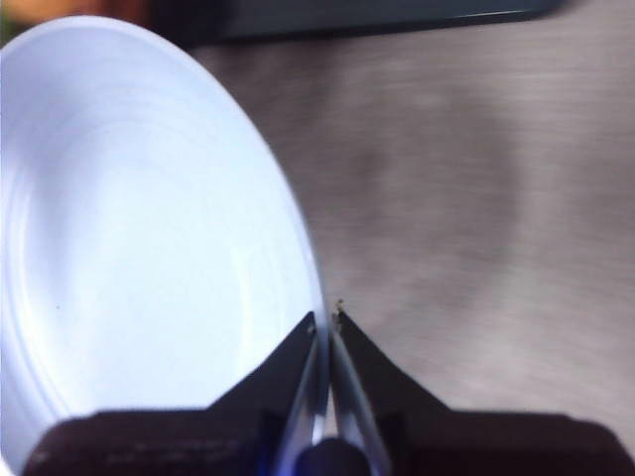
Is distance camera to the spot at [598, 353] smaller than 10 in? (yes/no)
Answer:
yes
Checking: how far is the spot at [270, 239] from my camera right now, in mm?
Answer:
Estimated at 152 mm.
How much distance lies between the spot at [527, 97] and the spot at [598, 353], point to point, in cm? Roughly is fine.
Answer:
11 cm
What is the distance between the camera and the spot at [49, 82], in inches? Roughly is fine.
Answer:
Maybe 6 in.
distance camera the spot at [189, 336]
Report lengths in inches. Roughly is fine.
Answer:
Its depth is about 7 in.
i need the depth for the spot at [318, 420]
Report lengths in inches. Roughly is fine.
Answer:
Approximately 5 in.
